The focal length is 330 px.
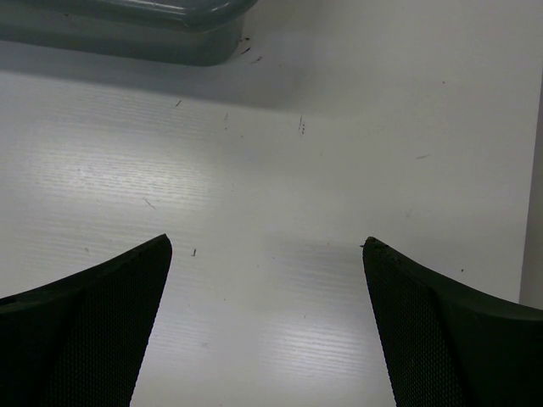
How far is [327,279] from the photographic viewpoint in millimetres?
317

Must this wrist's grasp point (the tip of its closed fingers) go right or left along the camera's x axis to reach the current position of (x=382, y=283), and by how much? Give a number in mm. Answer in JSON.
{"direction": "right", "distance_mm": 43}

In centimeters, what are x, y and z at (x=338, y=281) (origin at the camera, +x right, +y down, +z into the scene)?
(5.6, 7.6, 31.8)

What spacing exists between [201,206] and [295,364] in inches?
6.87

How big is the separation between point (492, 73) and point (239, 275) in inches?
12.42

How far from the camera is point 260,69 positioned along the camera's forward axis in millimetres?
315

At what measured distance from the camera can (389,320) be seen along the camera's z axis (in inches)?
4.48

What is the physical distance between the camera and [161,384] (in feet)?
1.017

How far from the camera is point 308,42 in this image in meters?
0.317

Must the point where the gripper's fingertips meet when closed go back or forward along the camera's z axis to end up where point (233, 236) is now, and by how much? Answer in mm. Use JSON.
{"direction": "forward", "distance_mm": 165}

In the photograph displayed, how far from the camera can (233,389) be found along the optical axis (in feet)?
1.026

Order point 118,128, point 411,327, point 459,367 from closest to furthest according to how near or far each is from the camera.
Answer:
point 459,367
point 411,327
point 118,128

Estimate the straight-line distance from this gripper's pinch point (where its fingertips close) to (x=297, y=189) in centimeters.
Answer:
17.1

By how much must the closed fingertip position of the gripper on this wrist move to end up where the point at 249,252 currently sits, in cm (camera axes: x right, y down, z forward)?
(-2.2, 2.9, 16.5)

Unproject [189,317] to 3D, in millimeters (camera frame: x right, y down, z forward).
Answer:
(-84, 109, 311)

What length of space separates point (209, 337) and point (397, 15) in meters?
0.359

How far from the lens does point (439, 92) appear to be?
1.056 ft

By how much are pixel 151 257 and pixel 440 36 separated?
338mm

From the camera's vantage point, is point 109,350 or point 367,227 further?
point 367,227

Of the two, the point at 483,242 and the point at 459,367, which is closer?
the point at 459,367

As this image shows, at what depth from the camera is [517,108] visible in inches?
12.79

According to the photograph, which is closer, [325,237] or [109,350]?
[109,350]

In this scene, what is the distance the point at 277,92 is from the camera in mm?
316

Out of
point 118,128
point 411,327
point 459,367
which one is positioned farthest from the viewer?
point 118,128

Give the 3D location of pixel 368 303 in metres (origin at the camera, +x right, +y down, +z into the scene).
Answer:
(0.086, 0.099, 0.318)

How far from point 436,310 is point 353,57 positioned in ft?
0.961

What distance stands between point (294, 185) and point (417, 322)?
0.762 ft
